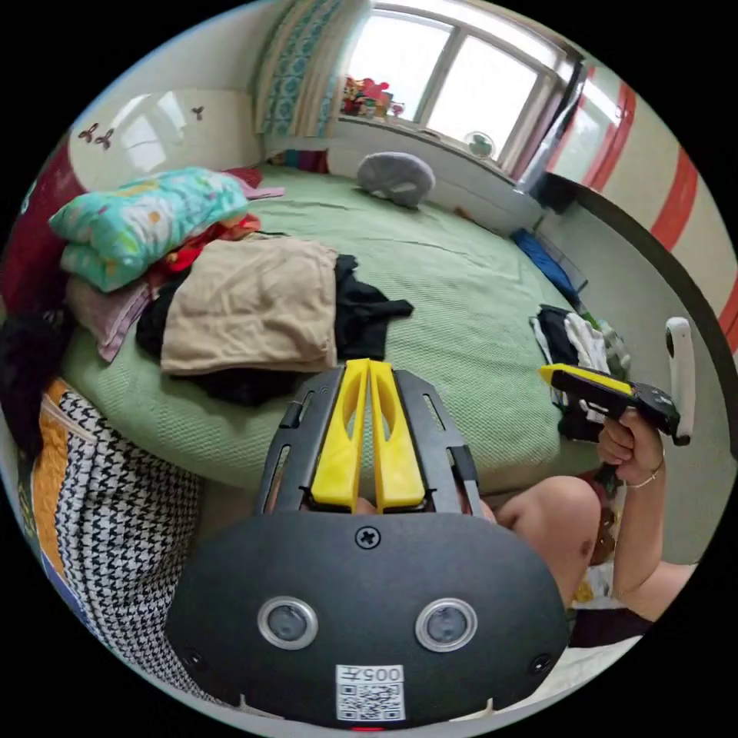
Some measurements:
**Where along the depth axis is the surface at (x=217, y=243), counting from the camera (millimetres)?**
329 millimetres

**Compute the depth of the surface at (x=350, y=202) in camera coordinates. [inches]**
31.0 inches

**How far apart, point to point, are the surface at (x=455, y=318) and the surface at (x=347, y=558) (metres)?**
0.516 metres

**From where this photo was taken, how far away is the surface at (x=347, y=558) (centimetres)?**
4.2 centimetres

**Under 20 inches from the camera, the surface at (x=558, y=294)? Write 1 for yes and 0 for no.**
0

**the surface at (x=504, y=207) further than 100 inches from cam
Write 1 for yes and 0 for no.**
0

